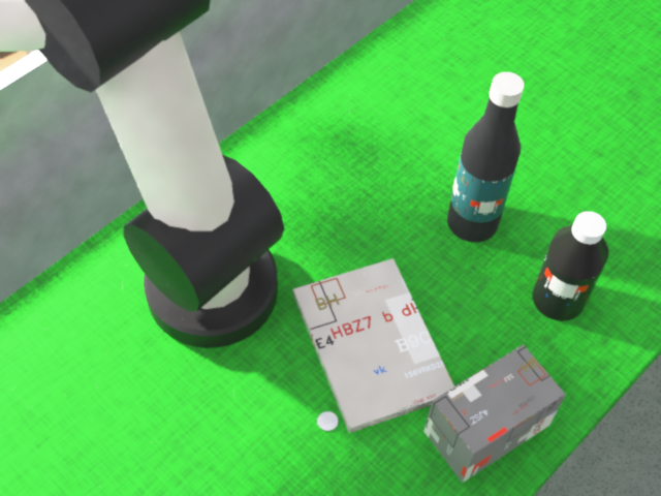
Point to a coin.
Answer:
(327, 421)

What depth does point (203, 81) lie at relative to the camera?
134.0 cm

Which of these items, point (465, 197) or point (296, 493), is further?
point (465, 197)

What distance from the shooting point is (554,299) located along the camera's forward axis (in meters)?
1.048

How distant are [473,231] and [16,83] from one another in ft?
1.737

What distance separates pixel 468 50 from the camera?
1297 mm

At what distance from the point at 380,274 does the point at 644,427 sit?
1.039 m

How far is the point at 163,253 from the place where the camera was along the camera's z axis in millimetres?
928

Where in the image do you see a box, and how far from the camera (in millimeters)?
[493, 412], 934 millimeters

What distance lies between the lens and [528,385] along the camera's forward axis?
37.42 inches

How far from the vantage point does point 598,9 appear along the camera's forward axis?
4.412ft

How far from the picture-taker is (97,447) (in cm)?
98.4

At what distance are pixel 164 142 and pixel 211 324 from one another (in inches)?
9.44

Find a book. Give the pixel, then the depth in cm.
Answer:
(372, 344), 104.2 cm

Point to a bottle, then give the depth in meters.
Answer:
(571, 268), 0.995 meters

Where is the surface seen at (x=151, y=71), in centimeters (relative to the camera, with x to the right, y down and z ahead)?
(-14.6, -14.3, 80.8)

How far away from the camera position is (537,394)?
3.104 ft

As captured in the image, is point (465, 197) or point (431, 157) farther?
point (431, 157)

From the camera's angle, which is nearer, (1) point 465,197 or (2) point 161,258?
(2) point 161,258

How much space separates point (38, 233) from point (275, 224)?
437 millimetres

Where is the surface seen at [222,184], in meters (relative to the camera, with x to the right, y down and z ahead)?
(-0.101, -0.059, 0.926)
